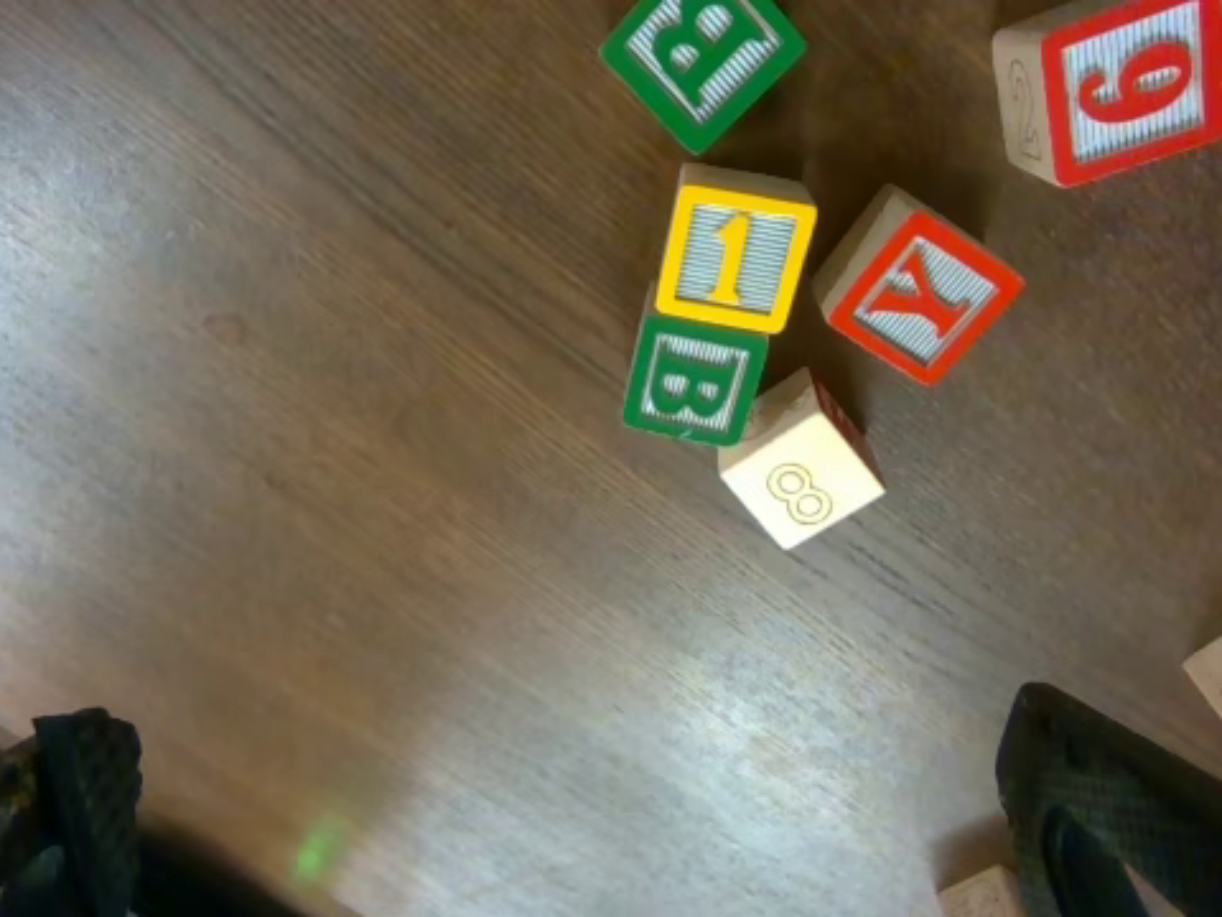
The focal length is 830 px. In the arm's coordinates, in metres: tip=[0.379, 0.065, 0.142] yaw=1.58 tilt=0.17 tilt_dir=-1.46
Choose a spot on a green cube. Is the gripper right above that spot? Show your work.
Green cube: at (698, 360)
Going straight down, the gripper lands at: (624, 373)
Gap right in the picture ≈ 0.017 m
Gap up in the picture ≈ 0.005 m
Picture right, in the arm's axes = (cos(yaw), sin(yaw)) = (cos(1.58), sin(1.58)) = (-0.009, 1.000)
Picture up, in the arm's axes = (-sin(yaw), cos(yaw)) = (-1.000, -0.009)
Move = gap right * picture right + gap up * picture up = 0.017 * (-0.009, 1.000) + 0.005 * (-1.000, -0.009) = (-0.005, 0.017) m
Target = tip + move = (0.379, 0.065) + (-0.005, 0.017) = (0.374, 0.082) m
Length of the move = sqrt((-0.005)^2 + 0.017^2) = 0.018 m
Lined up (within 0.02 m)? 0.018 < 0.02, so yes
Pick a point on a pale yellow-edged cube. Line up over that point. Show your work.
Pale yellow-edged cube: at (800, 472)
Going straight down, the gripper lands at: (624, 373)
Gap right in the picture ≈ 0.045 m
Gap up in the picture ≈ -0.023 m
Picture right, in the arm's axes = (cos(yaw), sin(yaw)) = (cos(1.58), sin(1.58)) = (-0.009, 1.000)
Picture up, in the arm's axes = (-sin(yaw), cos(yaw)) = (-1.000, -0.009)
Move = gap right * picture right + gap up * picture up = 0.045 * (-0.009, 1.000) + (-0.023) * (-1.000, -0.009) = (0.023, 0.045) m
Target = tip + move = (0.379, 0.065) + (0.023, 0.045) = (0.402, 0.110) m
Length of the move = sqrt(0.023^2 + 0.045^2) = 0.051 m
Lined up to begin with (within 0.02 m)? 0.051 >= 0.02, so no
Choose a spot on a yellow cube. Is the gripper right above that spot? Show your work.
Yellow cube: at (742, 215)
Going straight down, the gripper lands at: (624, 373)
Gap right in the picture ≈ 0.023 m
Gap up in the picture ≈ 0.039 m
Picture right, in the arm's axes = (cos(yaw), sin(yaw)) = (cos(1.58), sin(1.58)) = (-0.009, 1.000)
Picture up, in the arm's axes = (-sin(yaw), cos(yaw)) = (-1.000, -0.009)
Move = gap right * picture right + gap up * picture up = 0.023 * (-0.009, 1.000) + 0.039 * (-1.000, -0.009) = (-0.039, 0.023) m
Target = tip + move = (0.379, 0.065) + (-0.039, 0.023) = (0.340, 0.088) m
Length of the move = sqrt((-0.039)^2 + 0.023^2) = 0.045 m
Lined up (within 0.02 m)? 0.045 >= 0.02, so no
